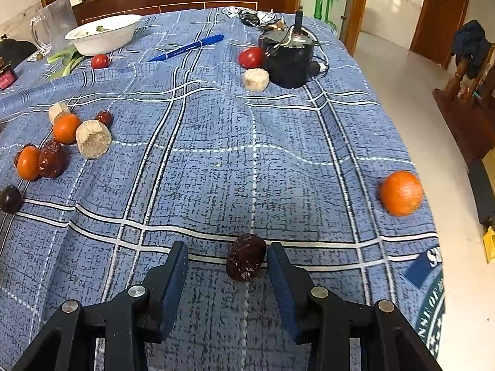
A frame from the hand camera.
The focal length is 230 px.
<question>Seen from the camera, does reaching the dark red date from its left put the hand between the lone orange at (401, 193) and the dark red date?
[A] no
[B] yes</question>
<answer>A</answer>
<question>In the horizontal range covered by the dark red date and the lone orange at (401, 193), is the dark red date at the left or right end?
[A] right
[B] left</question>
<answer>B</answer>
